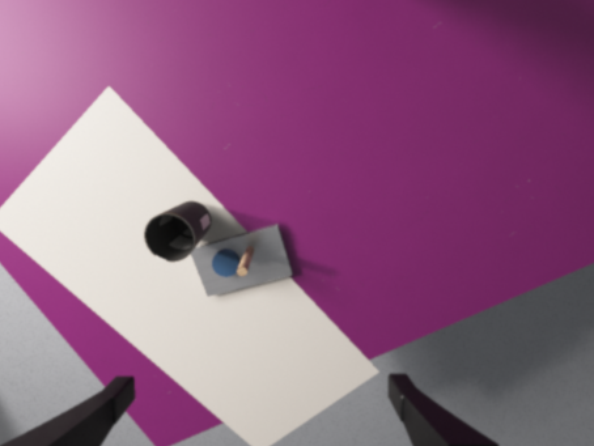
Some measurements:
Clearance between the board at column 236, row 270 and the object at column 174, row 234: 1.0 cm
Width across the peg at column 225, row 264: 3.2 cm
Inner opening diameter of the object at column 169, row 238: 4.7 cm
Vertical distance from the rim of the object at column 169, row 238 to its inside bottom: 7.5 cm
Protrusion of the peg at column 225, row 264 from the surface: 1.0 cm
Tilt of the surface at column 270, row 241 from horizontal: 0°
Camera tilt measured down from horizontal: 76°
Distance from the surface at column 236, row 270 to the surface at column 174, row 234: 8.1 cm
